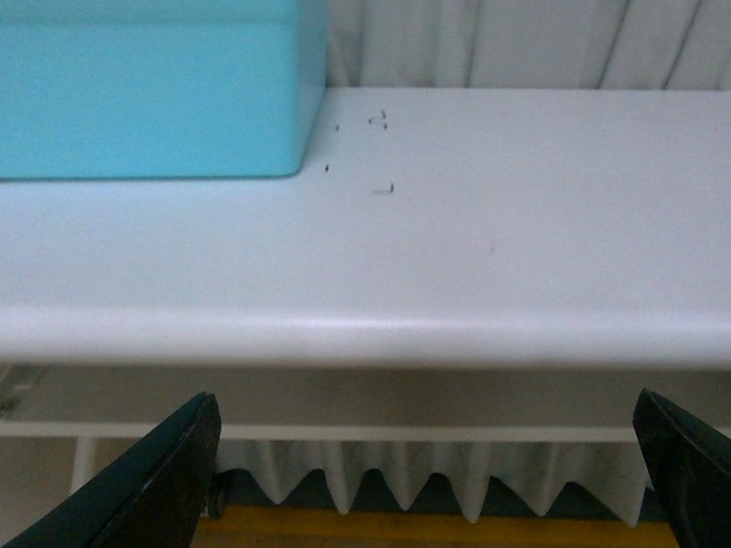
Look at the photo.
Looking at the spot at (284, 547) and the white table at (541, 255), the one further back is the spot at (284, 547).
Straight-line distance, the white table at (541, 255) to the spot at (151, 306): 21.3 cm.
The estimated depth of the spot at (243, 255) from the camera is 29.3 cm.
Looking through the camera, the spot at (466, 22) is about 53.9 cm away.
